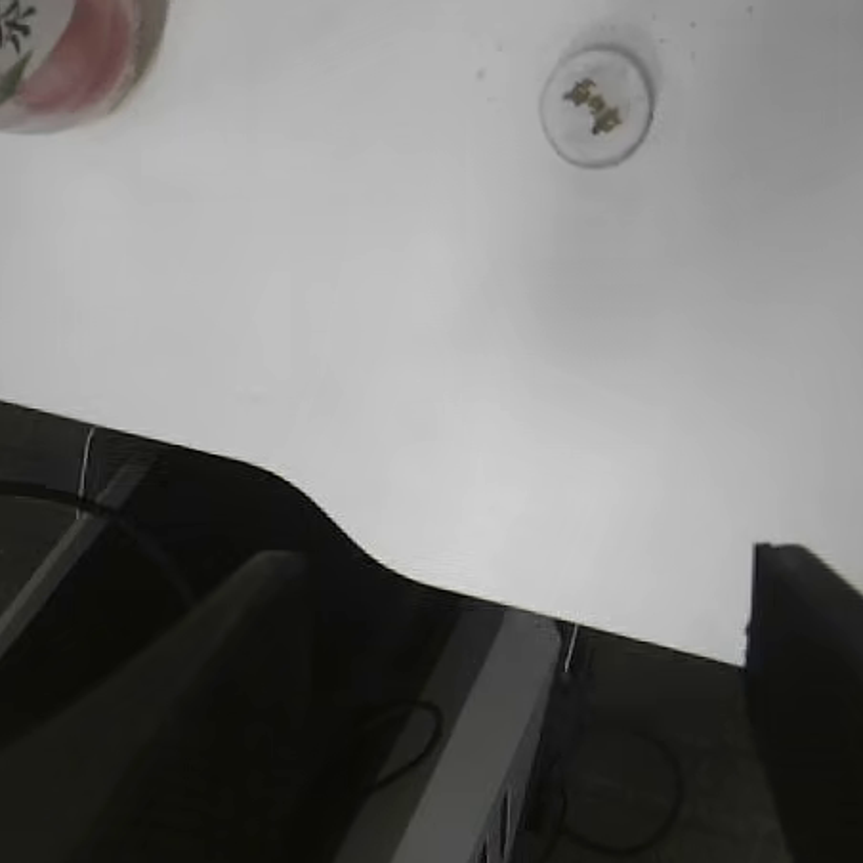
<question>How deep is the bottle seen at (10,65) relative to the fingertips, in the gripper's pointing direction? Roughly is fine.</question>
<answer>14 centimeters</answer>
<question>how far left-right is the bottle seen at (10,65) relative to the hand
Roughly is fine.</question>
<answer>12 centimeters left</answer>
